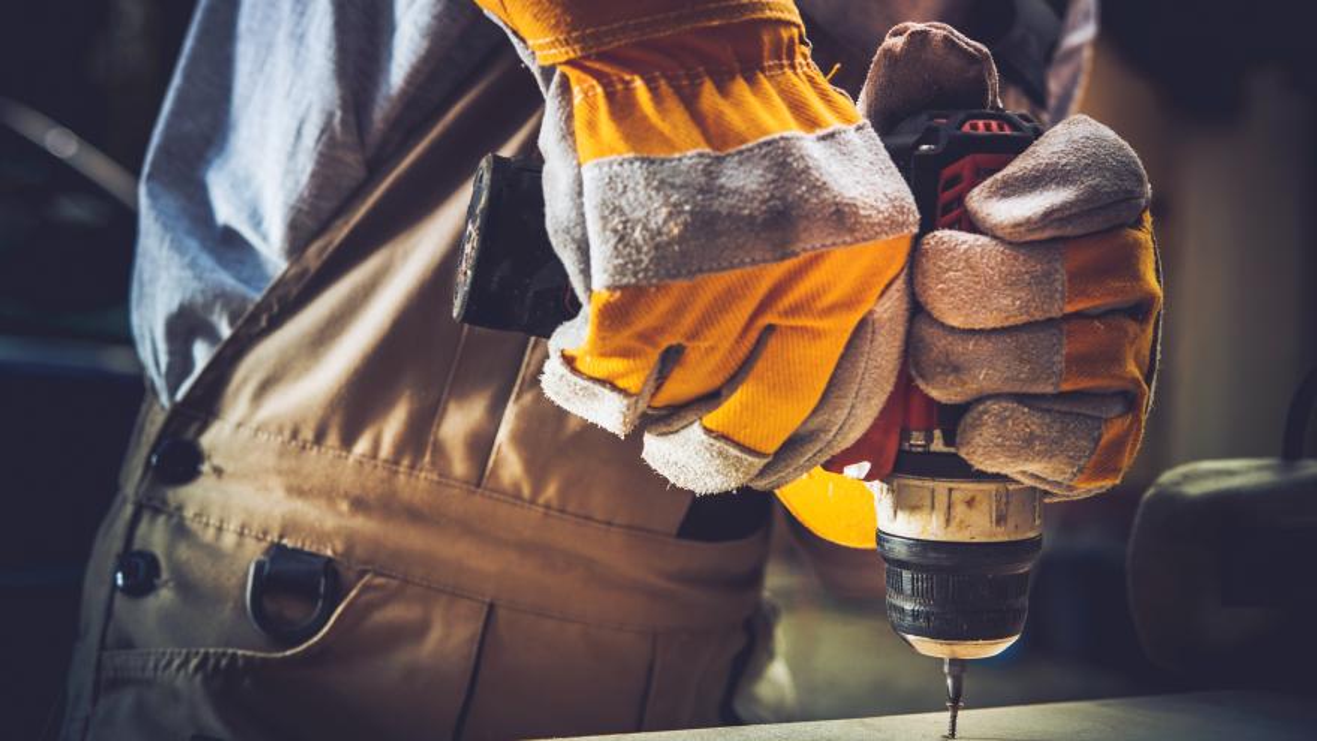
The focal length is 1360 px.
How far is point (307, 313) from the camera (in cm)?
53.5
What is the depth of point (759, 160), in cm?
38.2
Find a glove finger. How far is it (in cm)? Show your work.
Location: (1034, 277)
Opposite edges: (915, 283), (1154, 268)
Apparent span = √((1154 − 915)² + (283 − 268)²) = 239 px
Physical span ≈ 7.3 cm
Distance = focal length × physical span / apparent span = 1360 × 7.3 / 239 = 41.5 cm
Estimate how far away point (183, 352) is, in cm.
55.9
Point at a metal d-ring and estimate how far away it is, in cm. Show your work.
Location: (294, 583)
Opposite edges: (286, 644), (295, 548)
Apparent span = √((295 − 286)² + (644 − 548)²) = 96 px
Physical span ≈ 3.6 cm
Distance = focal length × physical span / apparent span = 1360 × 3.6 / 96 = 51.0 cm
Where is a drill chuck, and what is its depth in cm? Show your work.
Location: (958, 562)
Opposite edges: (955, 479), (961, 657)
Apparent span = √((961 − 955)² + (657 − 479)²) = 178 px
Physical span ≈ 5.8 cm
Distance = focal length × physical span / apparent span = 1360 × 5.8 / 178 = 44.3 cm
